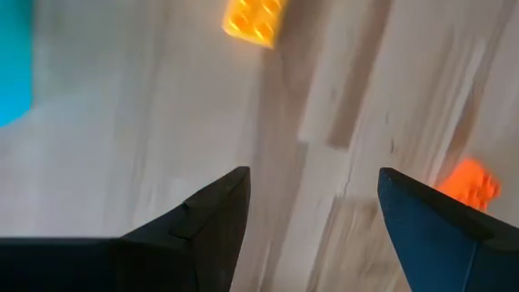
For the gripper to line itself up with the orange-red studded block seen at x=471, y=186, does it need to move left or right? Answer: Right
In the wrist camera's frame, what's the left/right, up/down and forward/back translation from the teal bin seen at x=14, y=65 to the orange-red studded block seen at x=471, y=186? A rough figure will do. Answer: 13 in right, then 4 in down, then 3 in forward
